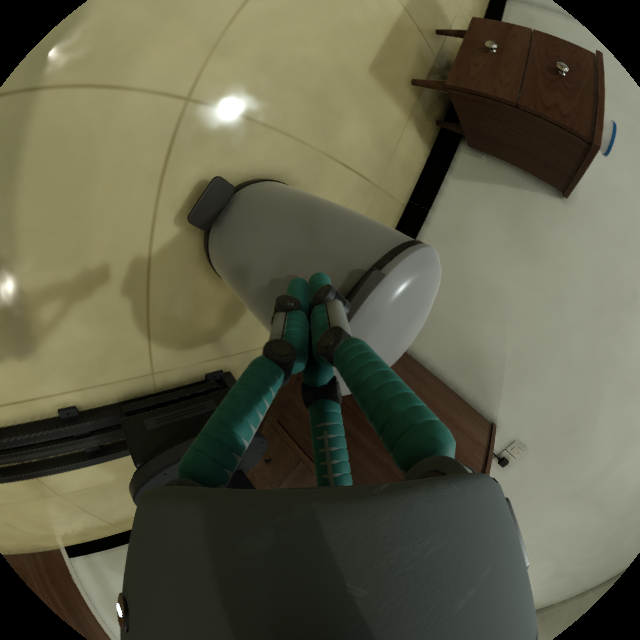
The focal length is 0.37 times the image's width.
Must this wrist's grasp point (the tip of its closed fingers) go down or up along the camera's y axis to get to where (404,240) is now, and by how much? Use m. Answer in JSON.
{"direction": "up", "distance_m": 0.073}

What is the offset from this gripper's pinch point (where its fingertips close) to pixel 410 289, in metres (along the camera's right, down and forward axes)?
(0.097, -0.014, 0.060)

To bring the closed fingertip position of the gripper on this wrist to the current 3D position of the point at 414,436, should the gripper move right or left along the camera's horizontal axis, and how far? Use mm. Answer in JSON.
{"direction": "right", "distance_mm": 28}

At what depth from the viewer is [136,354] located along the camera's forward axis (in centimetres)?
43.1

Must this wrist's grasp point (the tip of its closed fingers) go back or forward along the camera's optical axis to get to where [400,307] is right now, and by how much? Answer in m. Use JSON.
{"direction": "forward", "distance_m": 0.063}

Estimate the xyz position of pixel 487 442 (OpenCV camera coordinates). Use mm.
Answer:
(572, 419, 597)

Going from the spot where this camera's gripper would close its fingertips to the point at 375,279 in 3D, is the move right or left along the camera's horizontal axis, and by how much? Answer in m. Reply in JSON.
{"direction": "right", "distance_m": 0.055}

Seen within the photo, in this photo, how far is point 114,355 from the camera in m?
0.385

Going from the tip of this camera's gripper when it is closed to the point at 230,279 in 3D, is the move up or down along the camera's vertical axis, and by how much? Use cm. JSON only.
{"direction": "up", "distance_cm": 4.9}

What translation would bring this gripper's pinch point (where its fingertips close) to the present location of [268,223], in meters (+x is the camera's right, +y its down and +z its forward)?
(-0.063, -0.114, 0.134)

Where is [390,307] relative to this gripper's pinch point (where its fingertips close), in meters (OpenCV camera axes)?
(0.073, 0.005, 0.053)

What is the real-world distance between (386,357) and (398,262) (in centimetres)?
11.5

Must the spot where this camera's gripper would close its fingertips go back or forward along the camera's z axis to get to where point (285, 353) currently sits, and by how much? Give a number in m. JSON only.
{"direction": "back", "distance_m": 0.069}

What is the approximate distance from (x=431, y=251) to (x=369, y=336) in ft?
0.423

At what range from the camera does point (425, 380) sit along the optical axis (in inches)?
31.33

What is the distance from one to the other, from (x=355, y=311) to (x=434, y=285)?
5.27 inches

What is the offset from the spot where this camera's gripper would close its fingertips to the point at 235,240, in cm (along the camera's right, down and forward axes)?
(-12.1, -10.3, 16.5)

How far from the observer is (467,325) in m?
0.762

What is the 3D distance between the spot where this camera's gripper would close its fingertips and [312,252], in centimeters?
10.5

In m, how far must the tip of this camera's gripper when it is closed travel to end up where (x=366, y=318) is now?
0.072
